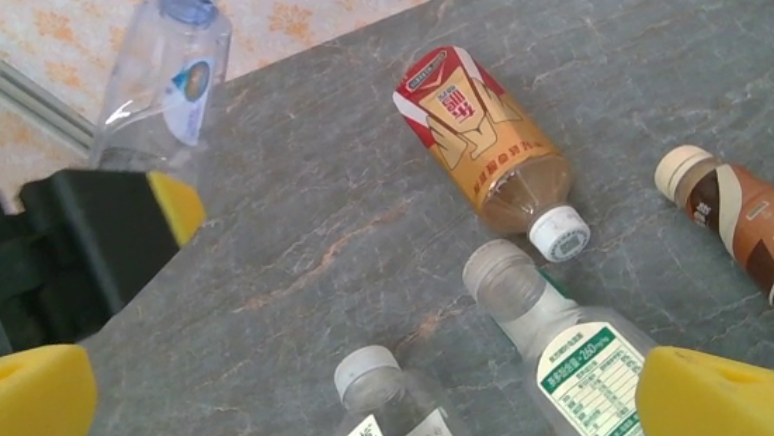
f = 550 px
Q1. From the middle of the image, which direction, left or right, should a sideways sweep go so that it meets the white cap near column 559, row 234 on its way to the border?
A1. right

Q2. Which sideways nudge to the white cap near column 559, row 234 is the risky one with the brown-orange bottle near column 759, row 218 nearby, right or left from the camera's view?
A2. right

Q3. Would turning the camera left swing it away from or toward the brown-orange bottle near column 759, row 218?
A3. away from

